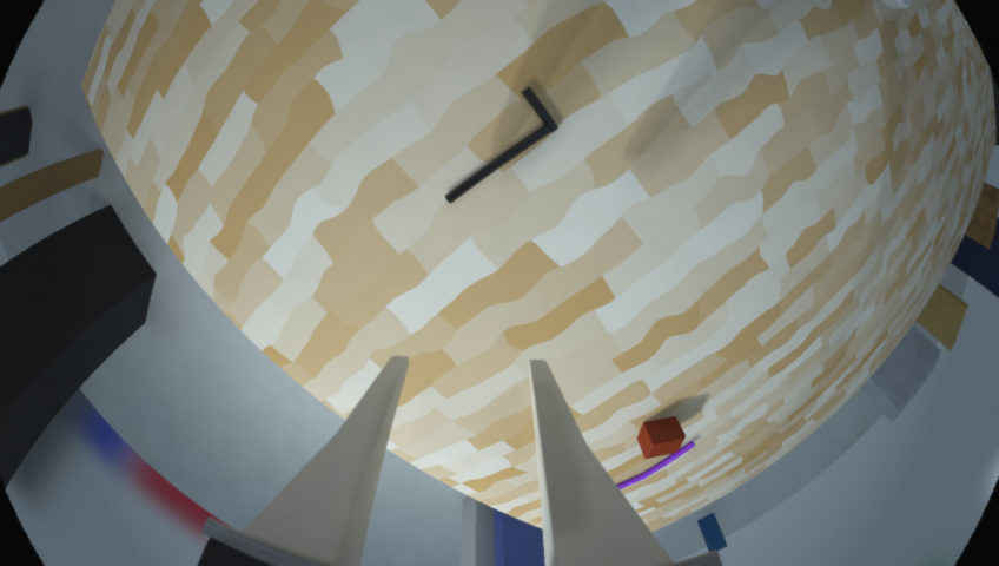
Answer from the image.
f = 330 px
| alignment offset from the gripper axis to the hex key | right: 1.8 centimeters and up: 7.5 centimeters |
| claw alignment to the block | right: 13.5 centimeters and down: 11.7 centimeters |
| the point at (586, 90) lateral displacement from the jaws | right: 5.2 centimeters |
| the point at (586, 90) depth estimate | 13.1 centimeters |
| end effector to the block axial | 4.0 centimeters |
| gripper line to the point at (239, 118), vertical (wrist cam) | up: 10.7 centimeters |
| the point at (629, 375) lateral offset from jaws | right: 10.0 centimeters |
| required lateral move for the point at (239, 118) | left |
